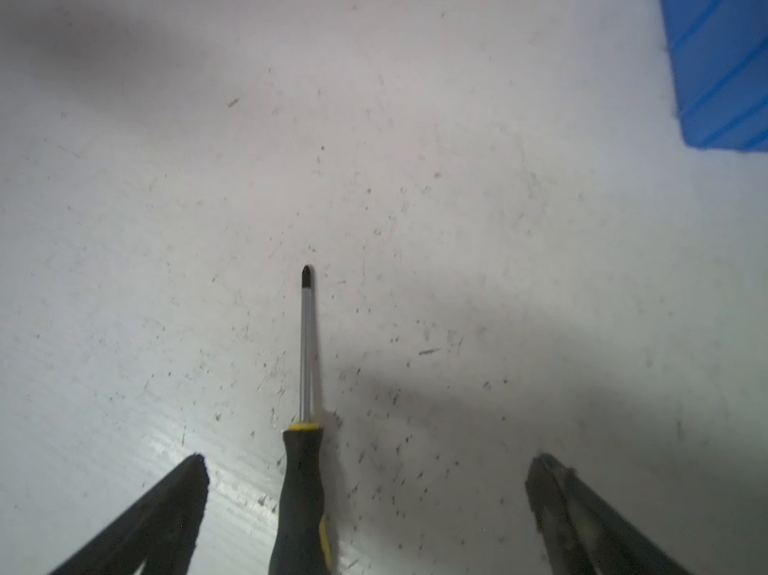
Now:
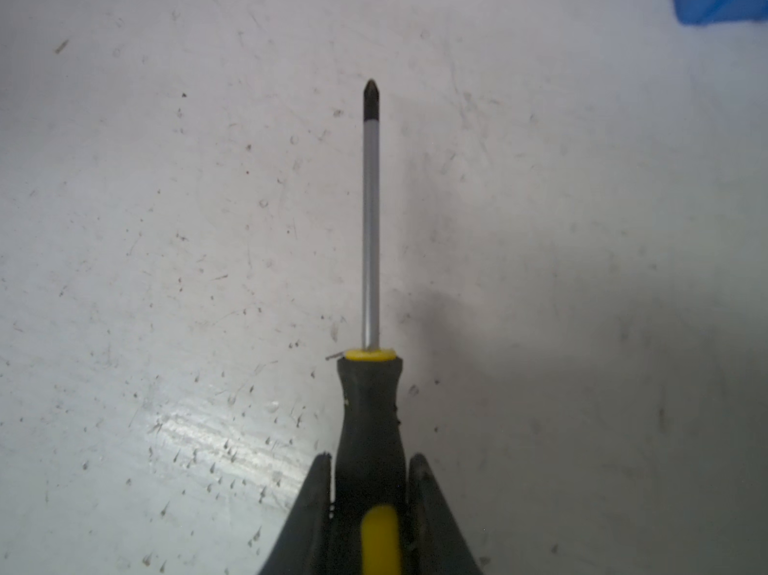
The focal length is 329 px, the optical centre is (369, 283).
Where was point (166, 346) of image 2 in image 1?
[293, 329]
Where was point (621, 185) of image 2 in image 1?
[645, 251]
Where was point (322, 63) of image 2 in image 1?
[427, 139]
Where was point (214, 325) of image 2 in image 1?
[332, 317]
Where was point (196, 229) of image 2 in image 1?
[324, 245]
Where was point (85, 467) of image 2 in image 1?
[218, 418]
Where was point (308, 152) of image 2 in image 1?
[413, 199]
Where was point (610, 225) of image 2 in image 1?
[638, 280]
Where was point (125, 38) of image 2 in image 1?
[282, 103]
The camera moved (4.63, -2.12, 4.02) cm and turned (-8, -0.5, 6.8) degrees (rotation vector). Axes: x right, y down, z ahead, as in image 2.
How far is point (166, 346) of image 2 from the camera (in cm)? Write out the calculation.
Same point in image 1: (293, 329)
Lens distortion: small
Without the rotation = (293, 329) rotated by (8, 0.5, -6.8) degrees = (300, 291)
Parallax in x = 300 − 166 = 134 px
Pixels from centre = 300 − 369 = -69 px
Depth = (focal length × move right − pixels from centre × move ahead) / parallax = (329 × 4.63 − (-69) × 4.02) / 134 = (1523.27 − (-277.38)) / 134 = 1800.65 / 134 = 13.4 cm
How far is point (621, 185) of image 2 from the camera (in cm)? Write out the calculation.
Same point in image 1: (645, 251)
Lens distortion: small
Without the rotation = (645, 251) rotated by (8, 0.5, -6.8) degrees = (650, 169)
Parallax in x = 650 − 621 = 29 px
Pixels from centre = 650 − 369 = 281 px
Depth = (focal length × move right − pixels from centre × move ahead) / parallax = (329 × 4.63 − 281 × 4.02) / 29 = (1523.27 − 1129.62) / 29 = 393.65 / 29 = 13.6 cm
